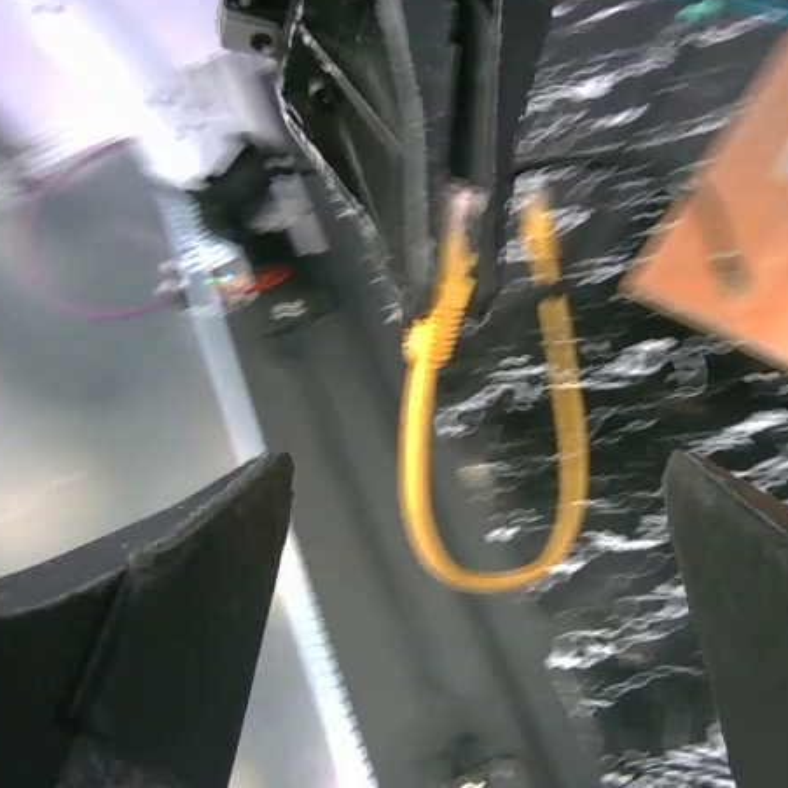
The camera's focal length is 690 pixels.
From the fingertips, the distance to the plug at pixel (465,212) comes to 0.06 m.
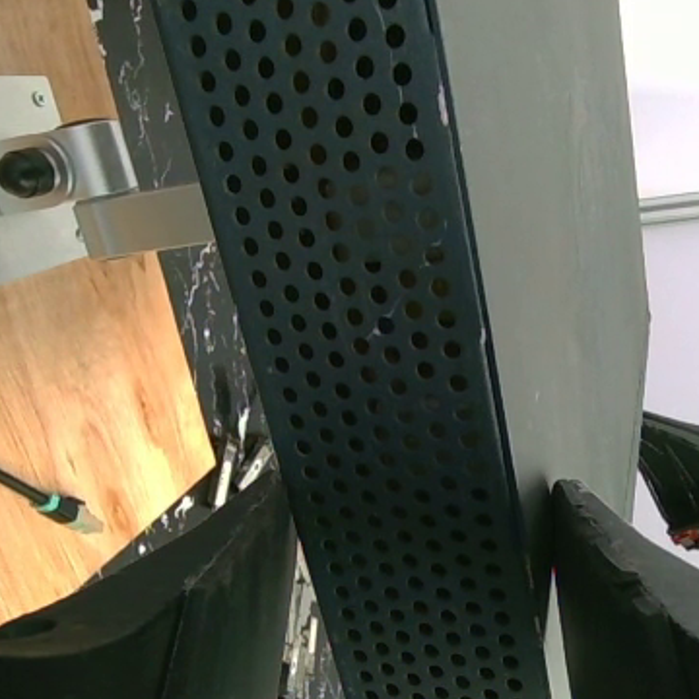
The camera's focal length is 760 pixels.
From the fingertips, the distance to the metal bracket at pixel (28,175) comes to 0.31 m.
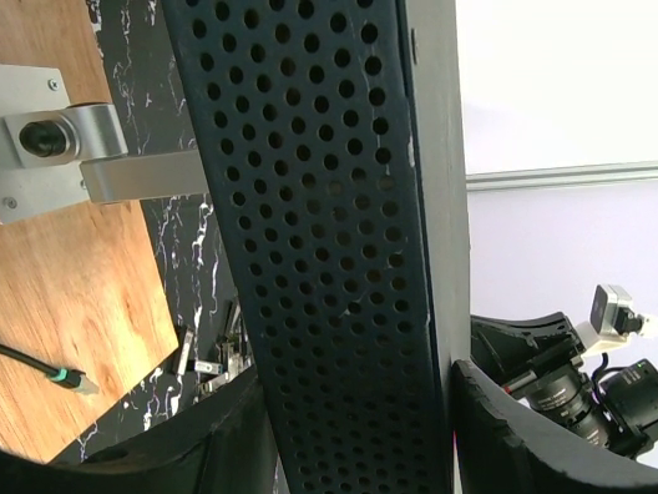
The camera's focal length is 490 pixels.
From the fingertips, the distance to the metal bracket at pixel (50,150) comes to 0.30 m.
